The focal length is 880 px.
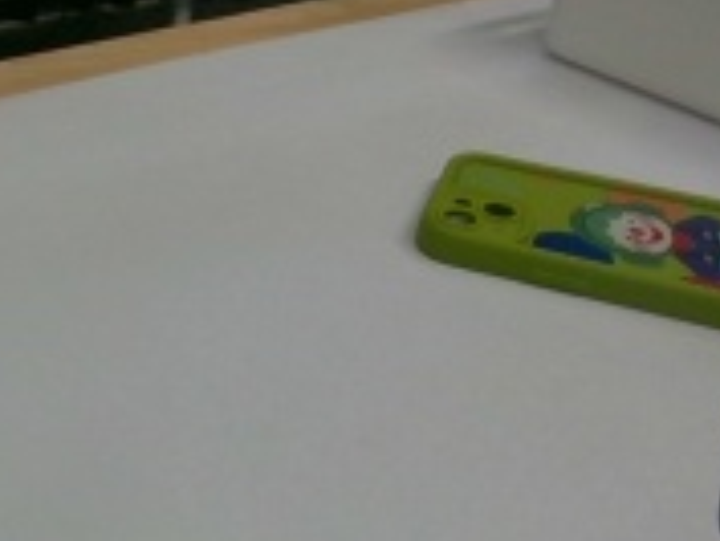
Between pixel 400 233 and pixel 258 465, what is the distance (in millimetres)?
141

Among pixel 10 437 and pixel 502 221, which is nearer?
pixel 10 437

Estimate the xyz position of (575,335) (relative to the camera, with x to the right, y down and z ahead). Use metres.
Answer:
(0.071, 0.023, 0.314)

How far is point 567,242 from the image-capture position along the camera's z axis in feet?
1.132

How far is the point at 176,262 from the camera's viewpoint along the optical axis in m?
0.323

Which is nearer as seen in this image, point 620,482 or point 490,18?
point 620,482

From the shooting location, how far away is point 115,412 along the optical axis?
0.252m

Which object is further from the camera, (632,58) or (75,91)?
(632,58)

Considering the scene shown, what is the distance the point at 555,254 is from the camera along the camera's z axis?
33.6 cm

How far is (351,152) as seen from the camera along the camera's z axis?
0.415 metres

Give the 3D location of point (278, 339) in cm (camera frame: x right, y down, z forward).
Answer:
(-2.8, 2.3, 29.2)

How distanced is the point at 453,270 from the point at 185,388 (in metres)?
0.120

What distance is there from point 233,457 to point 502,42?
386 mm

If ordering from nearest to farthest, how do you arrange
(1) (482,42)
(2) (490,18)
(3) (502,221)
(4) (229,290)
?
(4) (229,290), (3) (502,221), (1) (482,42), (2) (490,18)

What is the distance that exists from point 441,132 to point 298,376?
20.2cm

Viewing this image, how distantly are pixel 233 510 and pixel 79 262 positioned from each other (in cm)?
13.1

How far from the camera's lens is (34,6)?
2.166 m

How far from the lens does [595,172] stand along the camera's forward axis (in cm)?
42.4

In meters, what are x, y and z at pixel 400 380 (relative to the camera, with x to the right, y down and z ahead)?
(0.012, 0.035, 0.283)

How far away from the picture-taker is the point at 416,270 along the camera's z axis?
33.7 cm

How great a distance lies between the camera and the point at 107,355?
10.78 inches

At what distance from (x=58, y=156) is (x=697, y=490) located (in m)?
0.282

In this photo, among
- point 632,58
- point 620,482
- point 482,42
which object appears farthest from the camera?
point 482,42
